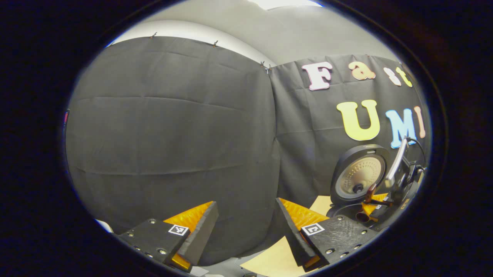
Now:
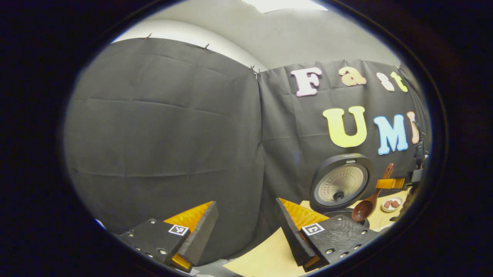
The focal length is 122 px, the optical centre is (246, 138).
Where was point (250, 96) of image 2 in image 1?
[263, 91]
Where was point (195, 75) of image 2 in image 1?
[207, 71]
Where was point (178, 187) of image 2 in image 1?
[194, 184]
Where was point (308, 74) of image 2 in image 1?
[319, 69]
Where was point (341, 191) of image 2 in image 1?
[361, 183]
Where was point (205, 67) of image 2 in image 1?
[216, 63]
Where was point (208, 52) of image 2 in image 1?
[218, 48]
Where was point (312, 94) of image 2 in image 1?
[324, 88]
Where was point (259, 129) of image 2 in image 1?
[273, 124]
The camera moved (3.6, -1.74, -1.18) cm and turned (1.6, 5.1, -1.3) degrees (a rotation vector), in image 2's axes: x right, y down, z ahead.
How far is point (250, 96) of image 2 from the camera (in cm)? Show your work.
Match in image 1: (263, 91)
Lens distortion: too large to triangulate
Depth ≈ 111.5 cm
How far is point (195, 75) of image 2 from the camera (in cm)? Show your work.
Match in image 1: (207, 71)
Lens distortion: too large to triangulate
Depth ≈ 69.5 cm
